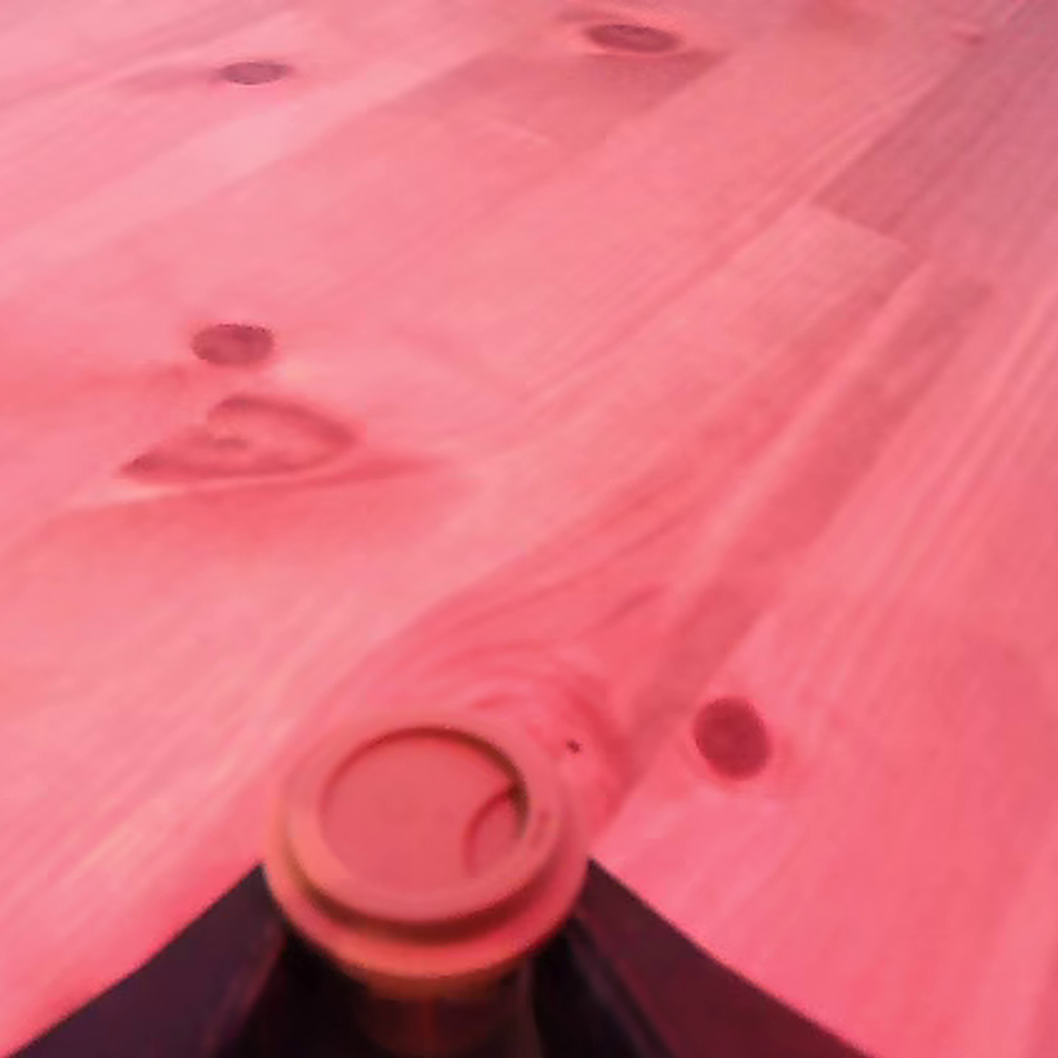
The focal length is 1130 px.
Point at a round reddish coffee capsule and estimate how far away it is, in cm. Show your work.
Pixel: (425, 849)
Endpoints: (320, 742), (529, 952)
Size in the image = sqrt((529 - 320)^2 + (952 - 742)^2) = 296 px
Physical size: about 2.7 cm
Depth = focal length * physical size / size in the image = 1130 * 2.7 / 296 = 10.3 cm
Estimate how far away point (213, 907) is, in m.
0.108
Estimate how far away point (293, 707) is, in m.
0.152
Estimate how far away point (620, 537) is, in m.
0.180
